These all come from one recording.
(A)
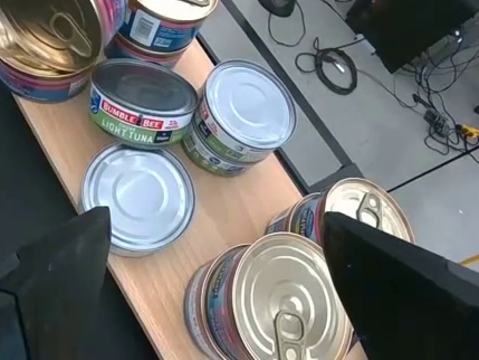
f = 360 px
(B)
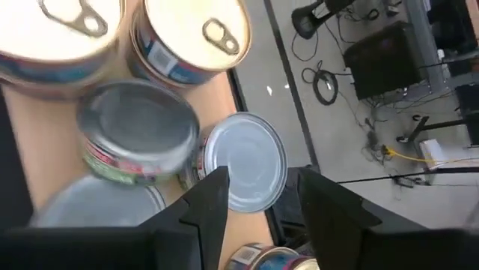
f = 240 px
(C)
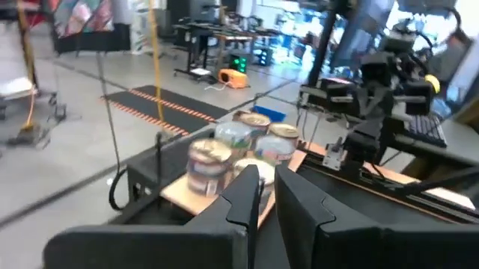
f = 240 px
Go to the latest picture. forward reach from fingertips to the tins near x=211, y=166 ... 32 cm.
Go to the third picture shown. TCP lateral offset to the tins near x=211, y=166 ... Left 7 cm.
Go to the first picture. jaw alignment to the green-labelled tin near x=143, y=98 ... Left 4 cm and up 0 cm.
